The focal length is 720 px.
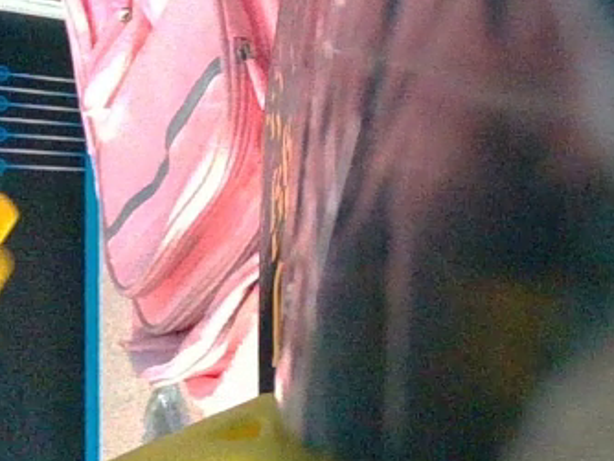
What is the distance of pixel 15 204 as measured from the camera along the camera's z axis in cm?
83.5

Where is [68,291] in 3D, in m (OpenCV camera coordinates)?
(-0.273, 0.068, 0.856)

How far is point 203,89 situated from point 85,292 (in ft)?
1.848

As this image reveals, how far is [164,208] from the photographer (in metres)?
0.403

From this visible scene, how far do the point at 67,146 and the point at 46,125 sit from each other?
3.3cm

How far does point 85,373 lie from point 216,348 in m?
0.544

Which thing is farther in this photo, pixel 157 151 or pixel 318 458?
pixel 157 151

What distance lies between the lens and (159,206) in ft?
1.342

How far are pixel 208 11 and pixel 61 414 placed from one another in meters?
0.614

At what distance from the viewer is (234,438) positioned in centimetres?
7.8

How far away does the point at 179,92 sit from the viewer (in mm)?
391

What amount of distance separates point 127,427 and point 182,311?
319mm

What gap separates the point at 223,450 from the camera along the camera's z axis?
7.6cm

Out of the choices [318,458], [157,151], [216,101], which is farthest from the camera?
[157,151]

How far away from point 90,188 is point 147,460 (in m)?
0.840

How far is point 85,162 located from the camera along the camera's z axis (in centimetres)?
88.1

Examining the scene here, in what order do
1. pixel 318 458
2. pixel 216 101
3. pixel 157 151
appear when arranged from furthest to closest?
pixel 157 151 → pixel 216 101 → pixel 318 458

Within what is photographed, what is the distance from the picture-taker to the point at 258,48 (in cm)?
34.5

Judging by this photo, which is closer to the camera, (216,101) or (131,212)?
(216,101)

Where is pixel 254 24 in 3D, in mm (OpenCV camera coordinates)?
(-26, -102, 351)

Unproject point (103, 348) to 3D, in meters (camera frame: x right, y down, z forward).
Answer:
(-0.205, 0.117, 0.758)

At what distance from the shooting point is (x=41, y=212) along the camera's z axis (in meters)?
0.849
